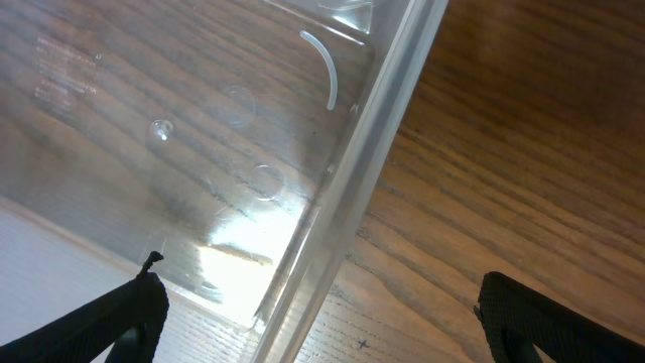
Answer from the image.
(1) How far must I translate sideways so my jaws align with the container at column 203, row 114?
Solution: About 6.0 cm left.
(2) In the approach direction, what's the distance between the fingertips and the container at column 203, row 114?
Solution: That'd be 9.3 cm.
(3) How far above or below the gripper's pointing line is the container at column 203, row 114 in the wrist camera image?
Solution: Jog 3.2 cm up.
